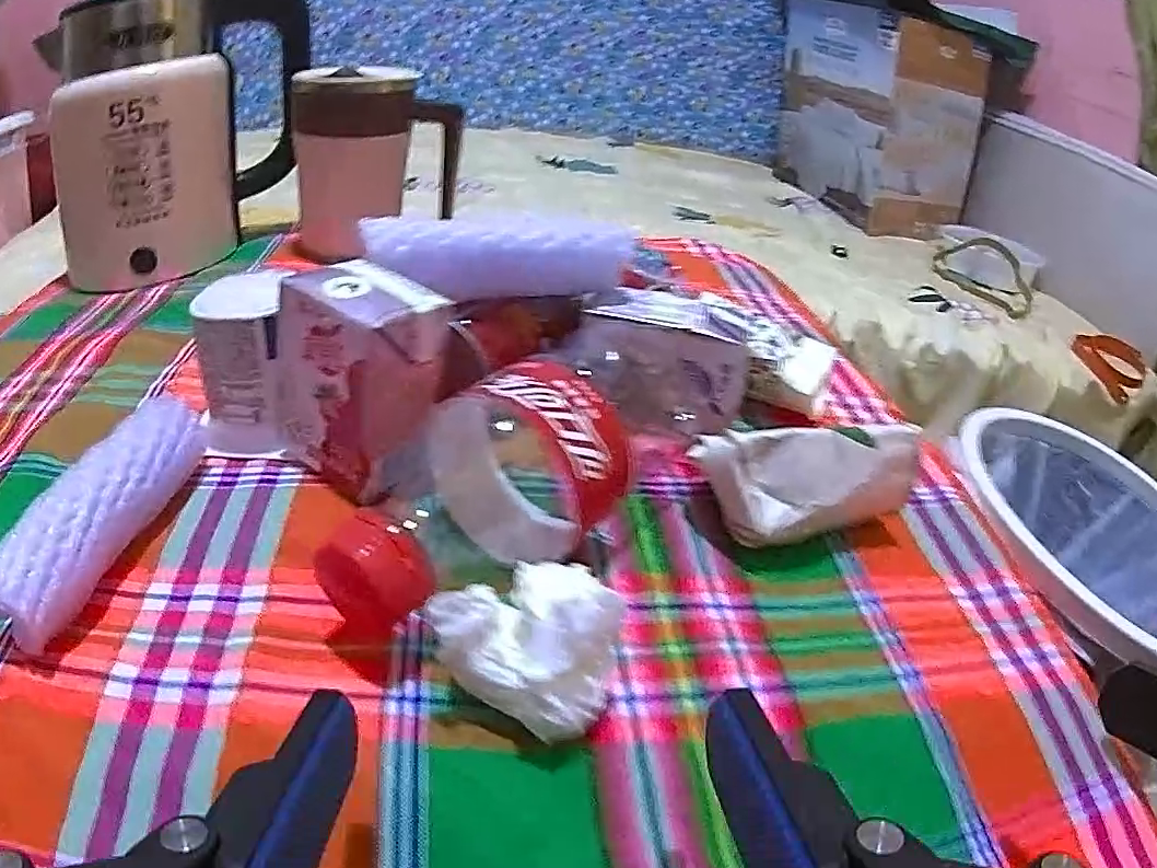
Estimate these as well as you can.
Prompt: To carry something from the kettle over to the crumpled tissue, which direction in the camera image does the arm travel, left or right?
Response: Right

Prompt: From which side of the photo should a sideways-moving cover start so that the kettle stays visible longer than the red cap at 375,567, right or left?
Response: Right

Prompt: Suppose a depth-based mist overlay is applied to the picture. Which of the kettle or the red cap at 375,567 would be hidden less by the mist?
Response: The red cap

